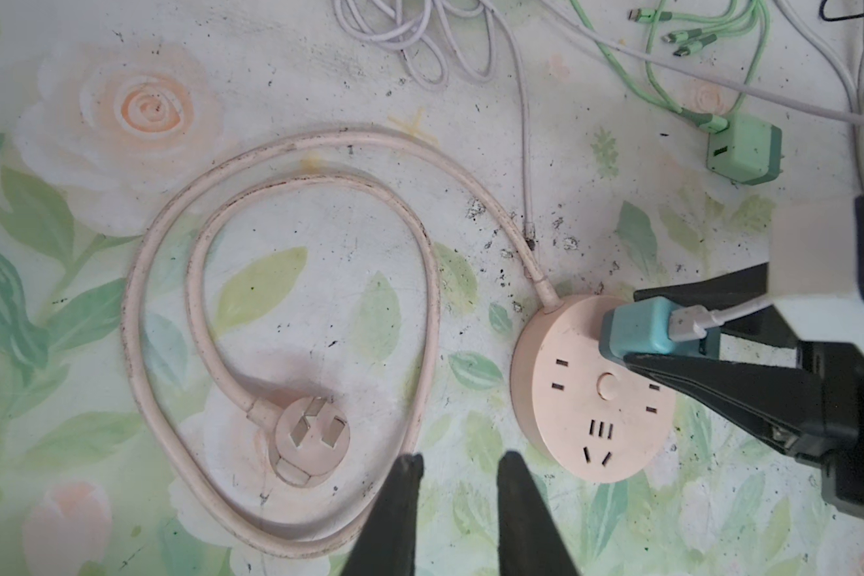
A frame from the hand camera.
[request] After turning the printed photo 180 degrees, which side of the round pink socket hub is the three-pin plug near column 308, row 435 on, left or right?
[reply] right
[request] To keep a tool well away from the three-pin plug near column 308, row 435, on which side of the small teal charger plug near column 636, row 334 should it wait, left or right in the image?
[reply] right
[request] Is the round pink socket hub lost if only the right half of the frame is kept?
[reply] no
